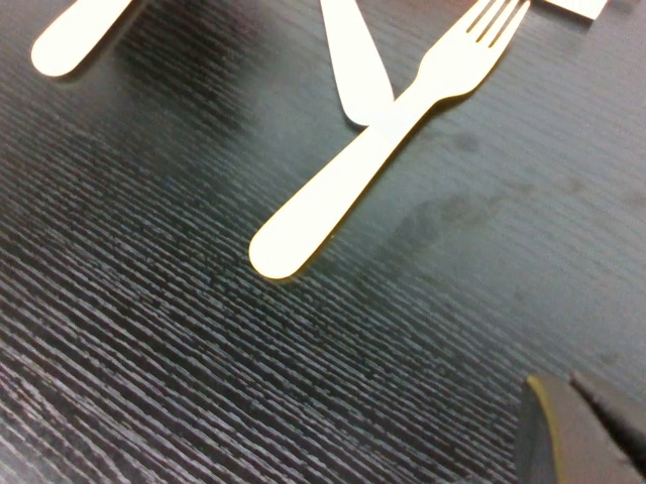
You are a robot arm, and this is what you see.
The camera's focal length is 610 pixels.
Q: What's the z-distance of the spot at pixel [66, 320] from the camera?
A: approximately 25.5 centimeters
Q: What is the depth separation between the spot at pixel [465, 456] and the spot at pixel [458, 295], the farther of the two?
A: approximately 16.8 centimeters
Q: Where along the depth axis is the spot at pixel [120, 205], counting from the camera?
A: approximately 26.9 centimeters
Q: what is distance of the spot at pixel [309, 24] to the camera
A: approximately 29.3 centimeters
